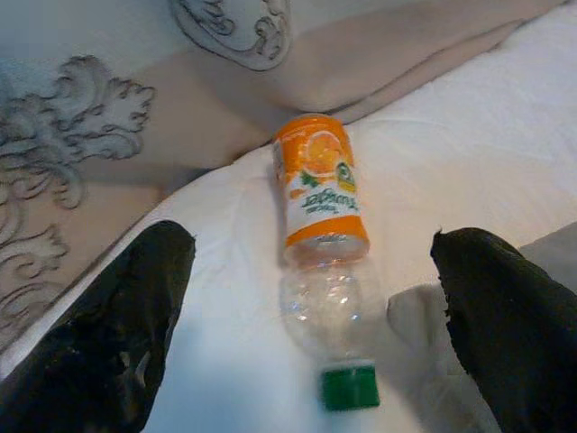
The distance from the spot at (210,128) to the small plastic bottle @ (324,234) is 11.6 cm.
From the camera, the spot at (424,44) is more distant than the spot at (264,21) by 14.5 cm.
How much farther the spot at (367,139) is than the spot at (210,128) from the camera: 6.6 cm.
